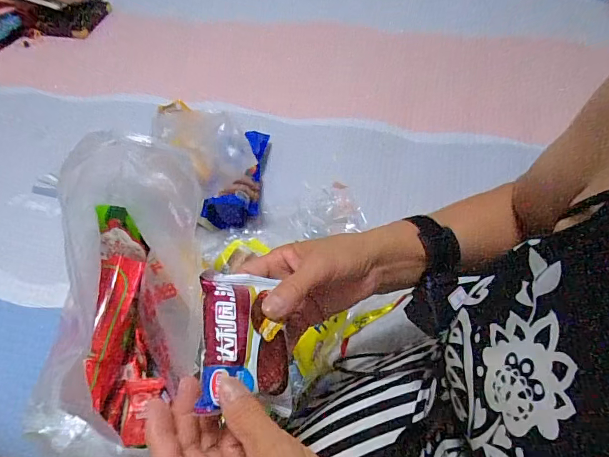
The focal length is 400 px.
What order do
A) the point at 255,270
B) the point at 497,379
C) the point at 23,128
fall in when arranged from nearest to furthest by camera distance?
the point at 497,379
the point at 255,270
the point at 23,128

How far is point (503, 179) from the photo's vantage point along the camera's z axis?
76.5cm

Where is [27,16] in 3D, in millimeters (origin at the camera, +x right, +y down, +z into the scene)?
(-740, -566, 1070)

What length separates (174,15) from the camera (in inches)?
55.00

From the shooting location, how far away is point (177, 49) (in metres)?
1.172

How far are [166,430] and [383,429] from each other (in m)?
0.243

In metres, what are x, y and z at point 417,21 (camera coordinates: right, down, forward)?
(0.324, -0.594, 1.149)

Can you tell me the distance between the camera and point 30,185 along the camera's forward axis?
2.514 feet

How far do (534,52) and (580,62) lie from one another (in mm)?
198

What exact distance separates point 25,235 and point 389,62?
1085 mm

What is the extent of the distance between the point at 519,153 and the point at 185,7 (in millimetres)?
1183

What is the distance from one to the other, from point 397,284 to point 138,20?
115.2 centimetres

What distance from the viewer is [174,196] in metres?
0.497

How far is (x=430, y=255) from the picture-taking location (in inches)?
14.57

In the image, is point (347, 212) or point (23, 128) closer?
point (347, 212)

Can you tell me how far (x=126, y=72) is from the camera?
1219 mm

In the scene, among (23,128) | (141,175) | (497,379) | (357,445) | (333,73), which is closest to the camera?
(497,379)

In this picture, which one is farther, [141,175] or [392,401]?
[141,175]

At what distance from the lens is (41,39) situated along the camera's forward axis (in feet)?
3.590

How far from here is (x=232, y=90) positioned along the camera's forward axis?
52.03 inches

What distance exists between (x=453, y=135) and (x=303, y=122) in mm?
299

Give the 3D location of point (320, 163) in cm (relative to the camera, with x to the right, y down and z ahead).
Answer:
(3.1, -12.3, 75.7)
